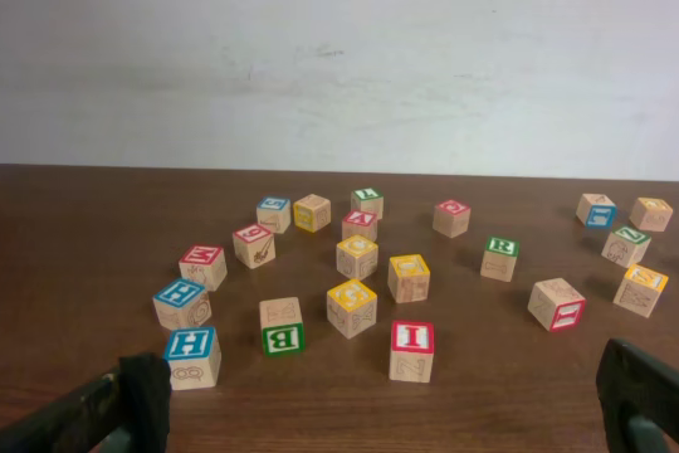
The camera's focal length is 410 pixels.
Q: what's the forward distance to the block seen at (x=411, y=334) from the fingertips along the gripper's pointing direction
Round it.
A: 16 centimeters forward.
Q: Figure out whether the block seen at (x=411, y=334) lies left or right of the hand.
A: Right for the block seen at (x=411, y=334).
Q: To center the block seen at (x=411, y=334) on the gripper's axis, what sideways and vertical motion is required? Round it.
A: Shift 3 centimeters right and 13 centimeters down.
